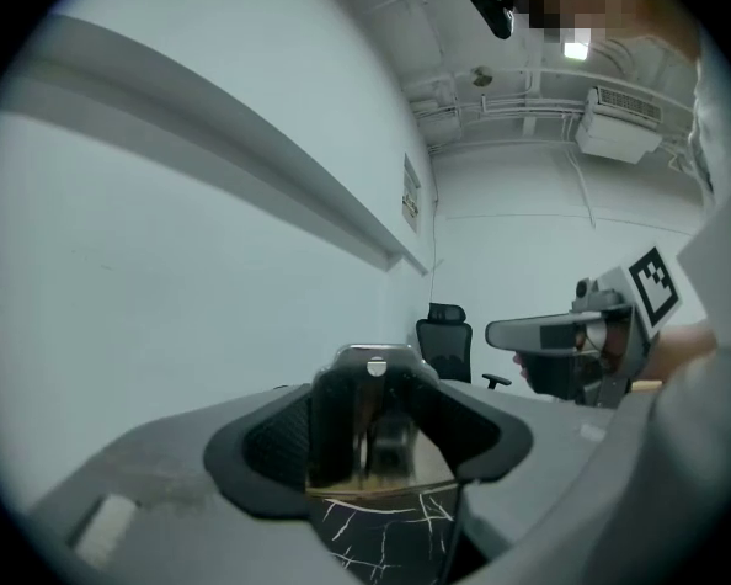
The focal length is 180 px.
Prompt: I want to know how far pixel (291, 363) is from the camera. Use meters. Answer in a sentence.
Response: I'd estimate 0.660 m.

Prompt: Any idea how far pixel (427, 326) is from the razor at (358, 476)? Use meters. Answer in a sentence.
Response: I don't see any razor in this image.

